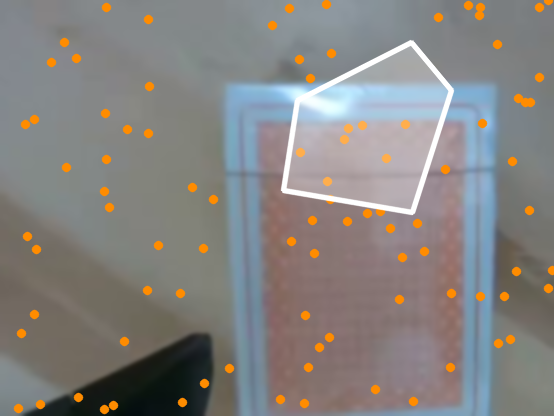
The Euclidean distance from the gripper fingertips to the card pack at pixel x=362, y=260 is 1.0 inches.
